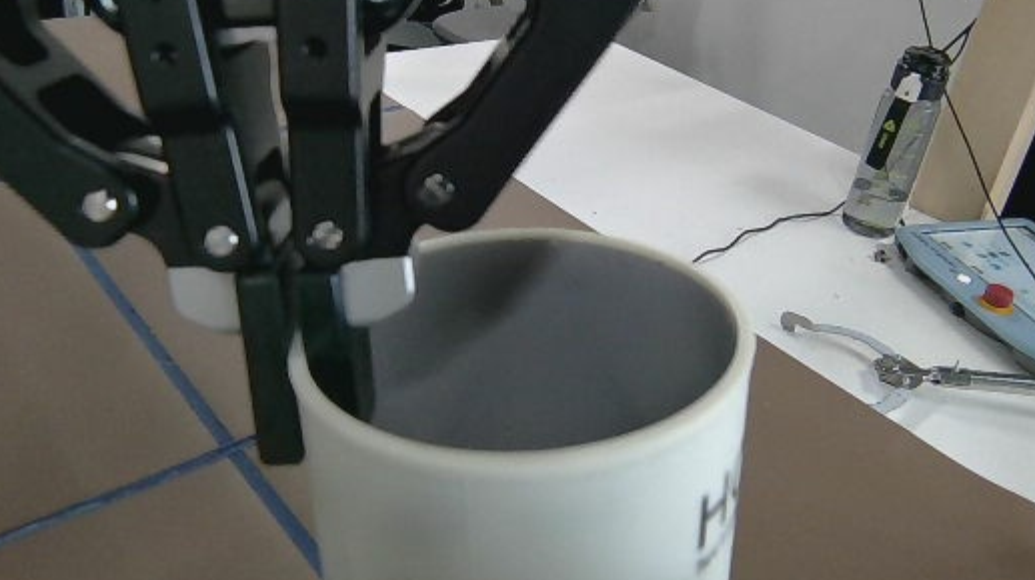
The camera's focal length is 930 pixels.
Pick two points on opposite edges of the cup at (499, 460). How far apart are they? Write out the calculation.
Real size ≈ 8.3 cm
Opposite edges: (307, 460), (739, 460)
Apparent size = 739 − 307 = 432 px
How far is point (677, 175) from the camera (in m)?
1.260
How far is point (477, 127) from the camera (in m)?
0.168
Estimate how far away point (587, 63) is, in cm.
16.2
